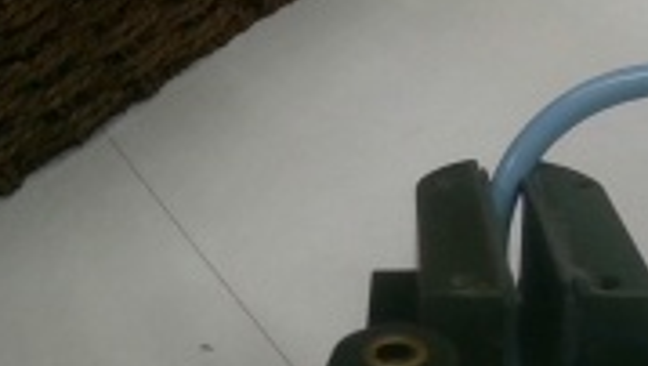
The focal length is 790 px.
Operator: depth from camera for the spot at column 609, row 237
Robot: 8.4 centimetres.
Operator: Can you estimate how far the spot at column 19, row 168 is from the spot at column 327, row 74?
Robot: 10.2 centimetres.
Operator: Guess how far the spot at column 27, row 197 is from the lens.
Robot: 26.6 centimetres.
